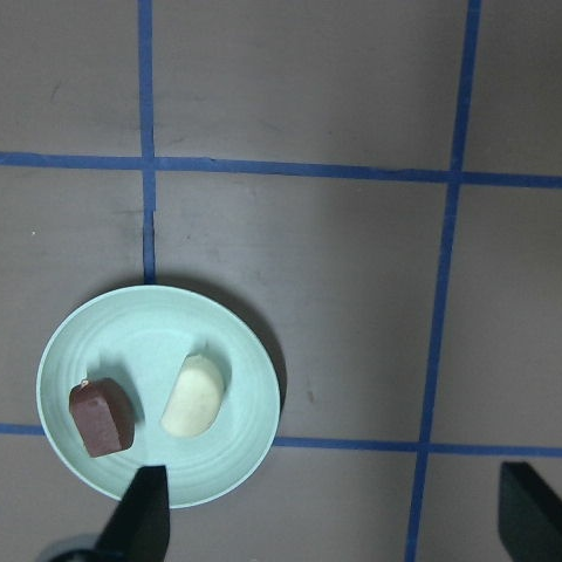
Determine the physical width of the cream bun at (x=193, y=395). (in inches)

I'd say 1.6 in.

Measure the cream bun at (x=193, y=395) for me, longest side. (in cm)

Somewhere around 6.5 cm.

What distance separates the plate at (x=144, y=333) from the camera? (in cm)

Roughly 45.2 cm.

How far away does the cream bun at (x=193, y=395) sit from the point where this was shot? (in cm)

42.4 cm or so.

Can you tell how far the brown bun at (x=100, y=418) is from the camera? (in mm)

Looks like 425 mm.

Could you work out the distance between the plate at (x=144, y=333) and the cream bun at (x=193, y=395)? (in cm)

About 7.1 cm.

